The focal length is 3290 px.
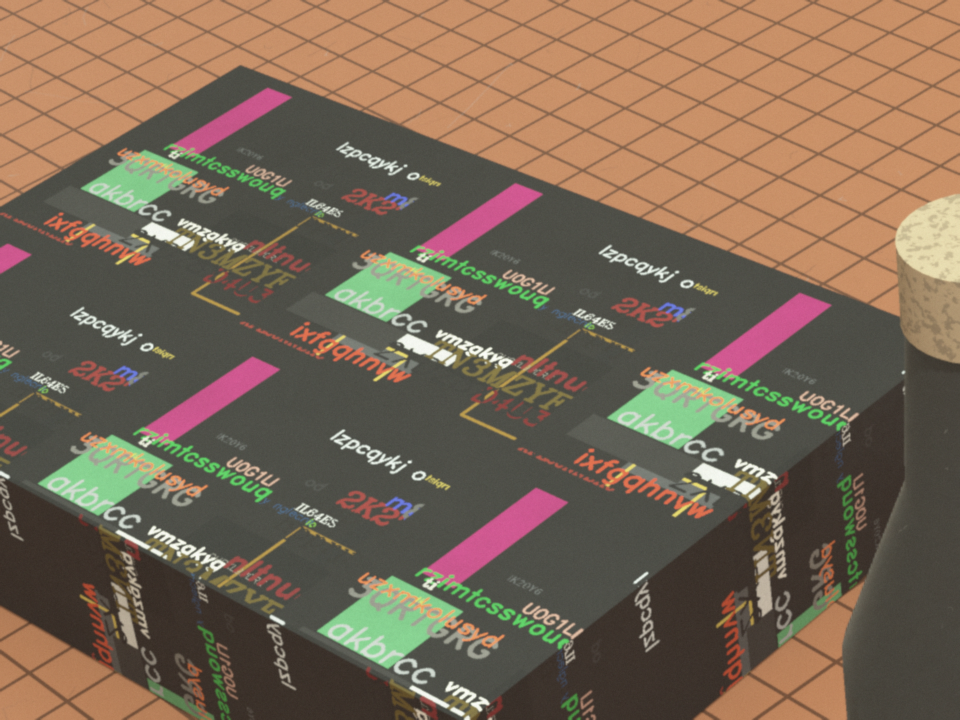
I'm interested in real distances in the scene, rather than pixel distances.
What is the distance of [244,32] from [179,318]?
27.1 centimetres

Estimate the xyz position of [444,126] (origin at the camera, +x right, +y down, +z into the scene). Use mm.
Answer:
(-12, -78, 1095)

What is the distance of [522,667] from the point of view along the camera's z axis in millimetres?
774

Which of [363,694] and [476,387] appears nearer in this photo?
[363,694]

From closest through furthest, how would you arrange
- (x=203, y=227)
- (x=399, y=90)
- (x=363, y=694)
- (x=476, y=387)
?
(x=363, y=694), (x=476, y=387), (x=203, y=227), (x=399, y=90)

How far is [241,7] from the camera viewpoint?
1.184 meters

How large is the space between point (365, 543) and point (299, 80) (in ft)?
1.132

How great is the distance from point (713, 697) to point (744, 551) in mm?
40

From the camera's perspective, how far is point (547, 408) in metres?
0.860

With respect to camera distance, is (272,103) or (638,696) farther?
(272,103)

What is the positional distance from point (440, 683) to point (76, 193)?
0.882ft

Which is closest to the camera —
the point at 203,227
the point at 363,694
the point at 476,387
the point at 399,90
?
the point at 363,694

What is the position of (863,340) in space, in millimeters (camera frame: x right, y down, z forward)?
(101, -5, 868)

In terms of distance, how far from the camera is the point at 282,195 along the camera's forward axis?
3.172ft

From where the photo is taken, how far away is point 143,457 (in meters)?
0.864

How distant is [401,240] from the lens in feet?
3.077

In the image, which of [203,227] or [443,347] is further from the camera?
[203,227]

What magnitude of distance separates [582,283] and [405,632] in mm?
153

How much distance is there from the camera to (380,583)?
80.7 centimetres

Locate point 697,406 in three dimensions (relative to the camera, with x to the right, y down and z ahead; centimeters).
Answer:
(5.6, 1.2, 85.3)

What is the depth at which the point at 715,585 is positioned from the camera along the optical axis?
819mm

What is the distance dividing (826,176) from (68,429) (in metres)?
0.283

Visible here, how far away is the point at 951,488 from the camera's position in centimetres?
59.1
